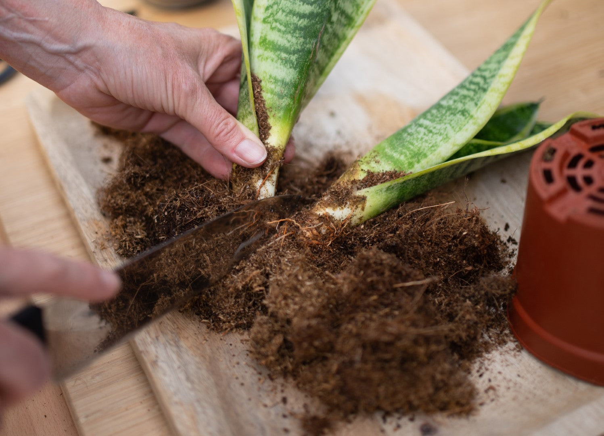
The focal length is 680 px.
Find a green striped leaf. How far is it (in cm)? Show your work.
Location: (448, 172)
Opposite edges: (346, 212), (596, 114)
Size in the image = √((596 − 346)² + (212 − 114)²) = 269 px
Physical size ≈ 16.9 cm
Depth = focal length × physical size / size in the image = 680 × 16.9 / 269 = 42.7 cm
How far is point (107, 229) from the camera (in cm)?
45.4
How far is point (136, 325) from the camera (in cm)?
38.6
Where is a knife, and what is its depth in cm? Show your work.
Location: (145, 280)
Opposite edges: (47, 348), (300, 198)
Size in the image = √((300 − 47)² + (348 − 198)²) = 294 px
Physical size ≈ 17.1 cm
Depth = focal length × physical size / size in the image = 680 × 17.1 / 294 = 39.6 cm
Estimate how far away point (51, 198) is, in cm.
50.3
